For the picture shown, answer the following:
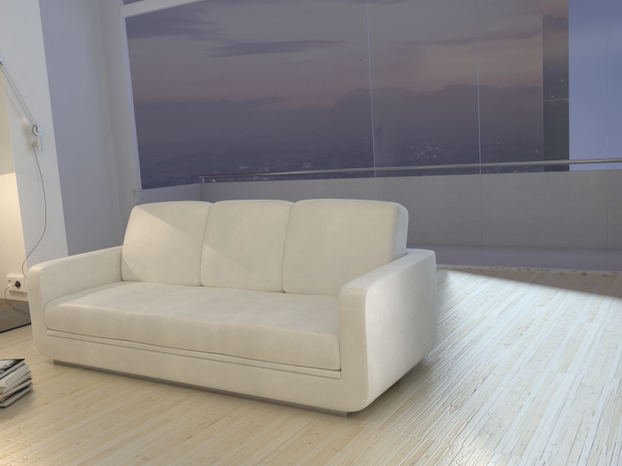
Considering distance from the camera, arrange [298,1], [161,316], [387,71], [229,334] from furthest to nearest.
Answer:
[298,1], [387,71], [161,316], [229,334]

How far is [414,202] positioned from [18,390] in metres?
3.67

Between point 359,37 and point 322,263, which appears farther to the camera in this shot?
point 359,37

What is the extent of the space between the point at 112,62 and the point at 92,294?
4565mm

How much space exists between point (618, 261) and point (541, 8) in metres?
2.07

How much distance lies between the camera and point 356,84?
36.4 feet

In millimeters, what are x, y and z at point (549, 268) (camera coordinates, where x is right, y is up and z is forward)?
(1968, -291, 5169)

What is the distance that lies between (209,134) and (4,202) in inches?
254

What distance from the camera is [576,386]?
2804 millimetres

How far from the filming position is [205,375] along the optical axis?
2.99 metres

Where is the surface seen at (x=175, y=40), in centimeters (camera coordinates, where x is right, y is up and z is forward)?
(-226, 320, 1057)

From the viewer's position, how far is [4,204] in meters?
4.56

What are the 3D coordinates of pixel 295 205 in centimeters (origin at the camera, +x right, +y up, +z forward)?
(-8, 15, 343)

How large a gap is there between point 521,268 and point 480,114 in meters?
1.34

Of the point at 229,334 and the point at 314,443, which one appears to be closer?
the point at 314,443

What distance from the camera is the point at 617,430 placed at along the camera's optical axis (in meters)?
2.36

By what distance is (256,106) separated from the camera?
35.7 feet

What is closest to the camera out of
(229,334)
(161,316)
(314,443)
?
(314,443)

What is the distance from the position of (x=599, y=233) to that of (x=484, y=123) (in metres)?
1.28

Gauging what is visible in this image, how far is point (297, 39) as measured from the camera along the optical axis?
1087 cm

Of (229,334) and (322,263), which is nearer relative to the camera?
(229,334)

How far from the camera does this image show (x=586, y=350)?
10.7ft

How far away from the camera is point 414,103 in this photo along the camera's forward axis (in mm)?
5575
